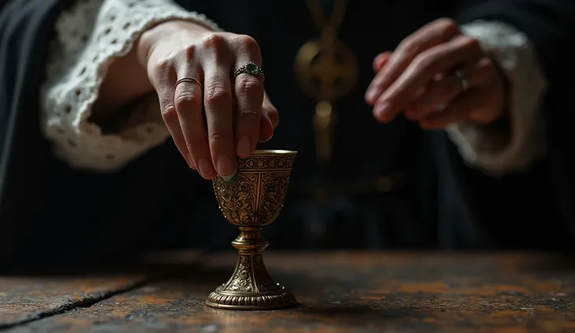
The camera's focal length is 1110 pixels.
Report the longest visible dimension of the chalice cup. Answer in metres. I make the chalice cup about 0.129 m.
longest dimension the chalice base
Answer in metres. I'd say 0.069 m.
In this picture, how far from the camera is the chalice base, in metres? Looks like 0.914 m.
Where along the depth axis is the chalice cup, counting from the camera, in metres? It's roughly 0.912 m from the lens.
